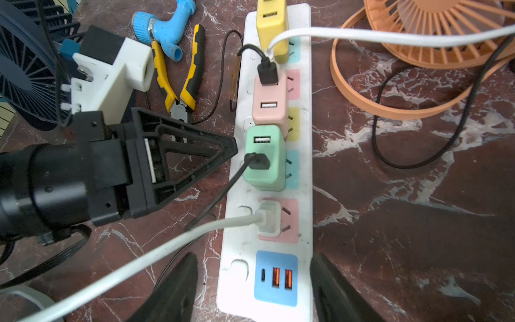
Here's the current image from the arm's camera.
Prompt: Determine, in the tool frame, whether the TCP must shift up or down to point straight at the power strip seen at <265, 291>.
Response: Down.

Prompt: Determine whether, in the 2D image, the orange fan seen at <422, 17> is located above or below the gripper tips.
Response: Above.

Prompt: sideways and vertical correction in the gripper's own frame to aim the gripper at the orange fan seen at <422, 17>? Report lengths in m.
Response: Right: 0.153 m; up: 0.122 m.

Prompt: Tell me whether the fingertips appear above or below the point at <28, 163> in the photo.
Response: Below.

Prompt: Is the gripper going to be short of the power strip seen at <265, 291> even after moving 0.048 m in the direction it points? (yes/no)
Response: No.

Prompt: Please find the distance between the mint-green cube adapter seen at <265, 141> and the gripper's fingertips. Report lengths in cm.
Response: About 8.2 cm.

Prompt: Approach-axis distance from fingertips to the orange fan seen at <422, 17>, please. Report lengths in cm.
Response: About 13.9 cm.

